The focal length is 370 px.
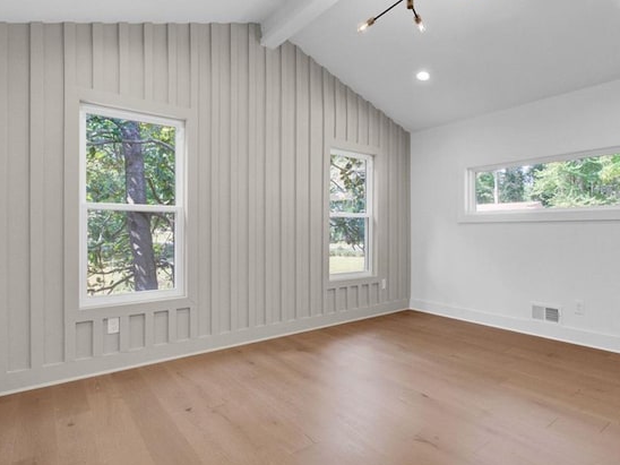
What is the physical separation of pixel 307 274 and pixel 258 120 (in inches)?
68.2

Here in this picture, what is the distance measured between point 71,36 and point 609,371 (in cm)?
491

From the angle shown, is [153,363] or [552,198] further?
[552,198]

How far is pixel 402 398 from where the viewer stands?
2486 mm

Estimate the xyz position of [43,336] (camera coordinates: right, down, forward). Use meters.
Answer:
(-1.92, 0.75, 2.75)

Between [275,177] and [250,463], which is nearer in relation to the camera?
[250,463]

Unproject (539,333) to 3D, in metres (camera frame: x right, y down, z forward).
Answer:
(2.45, 1.08, 3.90)

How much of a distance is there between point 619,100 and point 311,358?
3683mm

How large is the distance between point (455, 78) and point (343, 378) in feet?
10.7

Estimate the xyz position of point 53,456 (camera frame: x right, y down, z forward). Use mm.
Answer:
(-1284, 1124, 1906)

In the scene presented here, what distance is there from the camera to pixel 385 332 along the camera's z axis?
4122 millimetres

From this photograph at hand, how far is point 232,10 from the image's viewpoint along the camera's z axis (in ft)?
11.1

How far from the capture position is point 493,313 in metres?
4.33

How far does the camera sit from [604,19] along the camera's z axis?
281 centimetres

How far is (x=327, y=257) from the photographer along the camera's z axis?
4.38 metres

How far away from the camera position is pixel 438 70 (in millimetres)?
3904

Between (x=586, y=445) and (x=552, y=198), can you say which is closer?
(x=586, y=445)

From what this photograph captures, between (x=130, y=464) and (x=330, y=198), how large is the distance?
10.8ft

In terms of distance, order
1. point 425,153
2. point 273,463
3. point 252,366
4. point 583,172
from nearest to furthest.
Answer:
point 273,463, point 252,366, point 583,172, point 425,153

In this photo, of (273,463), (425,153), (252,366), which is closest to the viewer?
(273,463)

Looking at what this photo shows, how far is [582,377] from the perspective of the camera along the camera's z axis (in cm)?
280

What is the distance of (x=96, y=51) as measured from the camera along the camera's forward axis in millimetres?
2927

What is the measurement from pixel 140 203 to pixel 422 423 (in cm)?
276
